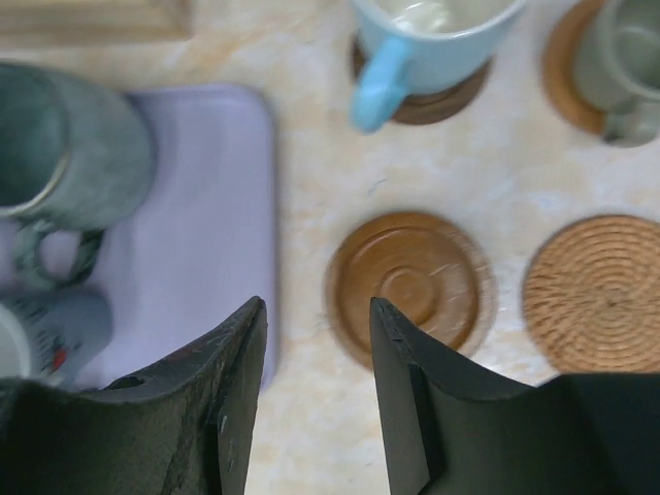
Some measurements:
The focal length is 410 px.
To bring the light blue cup near (423,46) within the gripper's grasp, should the gripper travel toward the camera image's left side?
=> no
If you covered the left half of this photo with your hand, would most of the grey-green cup near (76,155) still be visible?
=> no
If the photo is flipped horizontally, on which side of the light blue cup near (423,46) would the grey-green cup near (76,155) appear: left or right?
=> right
